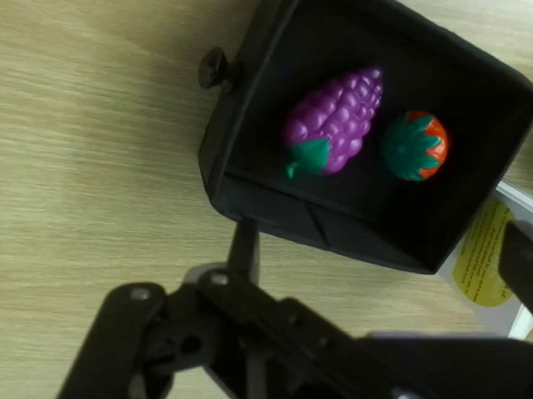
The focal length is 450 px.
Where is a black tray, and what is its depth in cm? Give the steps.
Position in the image: (276, 210)
Edges: (230, 63), (483, 202)
Size in pixels = √((483 - 230)² + (202 - 63)²) = 289 px
Real size ≈ 18.3 cm
Distance from the camera = focal length × real size / size in pixels = 450 × 18.3 / 289 = 28.5 cm
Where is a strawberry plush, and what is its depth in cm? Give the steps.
Position in the image: (421, 144)
Edges: (390, 171), (439, 122)
Size in pixels = √((439 - 390)² + (171 - 122)²) = 69 px
Real size ≈ 4.5 cm
Distance from the camera = focal length × real size / size in pixels = 450 × 4.5 / 69 = 29.3 cm
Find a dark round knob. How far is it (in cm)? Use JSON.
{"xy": [213, 69], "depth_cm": 23.5}
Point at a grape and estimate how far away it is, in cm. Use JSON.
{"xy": [336, 119], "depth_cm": 26.6}
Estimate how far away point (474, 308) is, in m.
0.322
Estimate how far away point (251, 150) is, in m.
0.303
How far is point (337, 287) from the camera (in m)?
0.382
